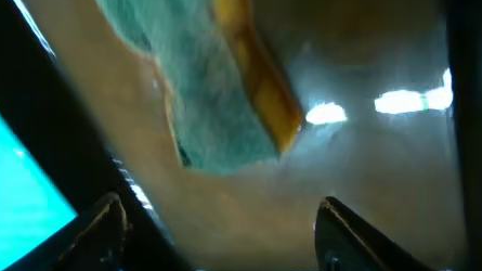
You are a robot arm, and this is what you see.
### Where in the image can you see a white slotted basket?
not in frame

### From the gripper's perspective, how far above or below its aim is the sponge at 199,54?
up: 28mm

